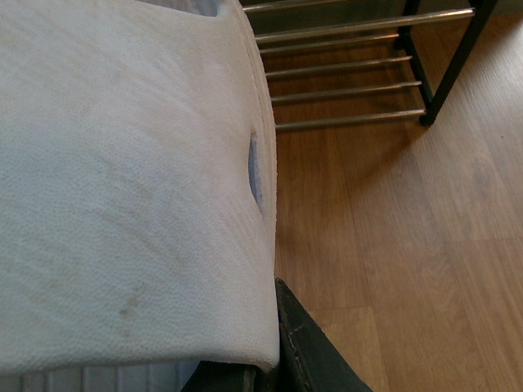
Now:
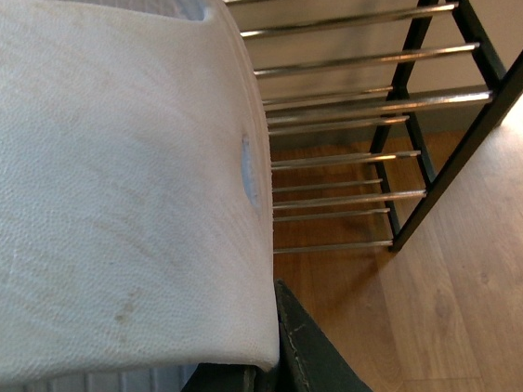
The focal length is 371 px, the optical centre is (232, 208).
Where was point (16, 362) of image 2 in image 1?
moved
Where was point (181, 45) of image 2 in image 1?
moved
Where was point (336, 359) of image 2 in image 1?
on the gripper
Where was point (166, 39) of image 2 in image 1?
moved
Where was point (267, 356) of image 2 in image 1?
on the gripper
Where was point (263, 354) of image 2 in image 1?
on the gripper
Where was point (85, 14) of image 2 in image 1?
moved
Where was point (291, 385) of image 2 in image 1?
on the gripper
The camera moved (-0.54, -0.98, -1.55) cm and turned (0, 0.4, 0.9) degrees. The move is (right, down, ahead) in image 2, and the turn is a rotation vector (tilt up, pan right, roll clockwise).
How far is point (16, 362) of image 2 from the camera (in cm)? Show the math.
Same point in image 1: it moved, so can't triangulate
Depth by eye ≈ 5.4 cm
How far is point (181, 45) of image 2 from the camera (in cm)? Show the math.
Same point in image 1: it moved, so can't triangulate
Depth by eye ≈ 7.5 cm
